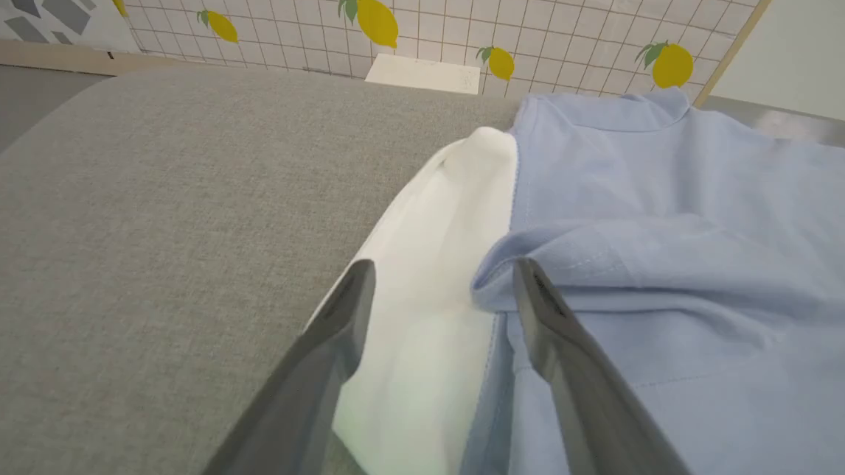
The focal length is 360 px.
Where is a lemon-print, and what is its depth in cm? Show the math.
Pixel: (492, 53)
Edges: (484, 47), (511, 74)
Size in pixels = √((511 - 484)² + (74 - 47)²) = 38 px
Physical size ≈ 7.9 cm
Distance from the camera = focal length × physical size / size in pixels = 360 × 7.9 / 38 = 74.8 cm
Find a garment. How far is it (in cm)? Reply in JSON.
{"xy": [407, 400], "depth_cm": 14.0}
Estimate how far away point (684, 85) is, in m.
0.72
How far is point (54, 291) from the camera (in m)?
0.16
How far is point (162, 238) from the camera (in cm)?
18.3
